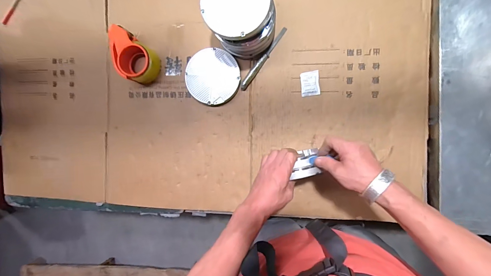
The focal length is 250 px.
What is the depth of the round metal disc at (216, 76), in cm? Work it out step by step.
Edges: (212, 47), (212, 106)
Actual size ≈ 15.0 cm
Size in the image = 106 - 47 = 59 px
Distance = focal length · actual size / size in the image = 250 · 15.0 / 59 = 63.6 cm
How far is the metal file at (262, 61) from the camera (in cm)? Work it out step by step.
Edges: (285, 27), (241, 90)
Actual size ≈ 18.9 cm
Size in the image = √((285 - 241)² + (90 - 27)²) = 77 px
Distance = focal length · actual size / size in the image = 250 · 18.9 / 77 = 61.4 cm
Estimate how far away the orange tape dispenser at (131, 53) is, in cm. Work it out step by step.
Edges: (108, 29), (159, 71)
Actual size ≈ 17.4 cm
Size in the image = √((159 - 108)² + (71 - 29)²) = 66 px
Distance = focal length · actual size / size in the image = 250 · 17.4 / 66 = 65.9 cm
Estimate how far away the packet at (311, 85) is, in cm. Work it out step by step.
Edges: (309, 71), (311, 96)
Actual size ≈ 6.0 cm
Size in the image = √((311 - 309)² + (96 - 71)²) = 25 px
Distance = focal length · actual size / size in the image = 250 · 6.0 / 25 = 60.0 cm
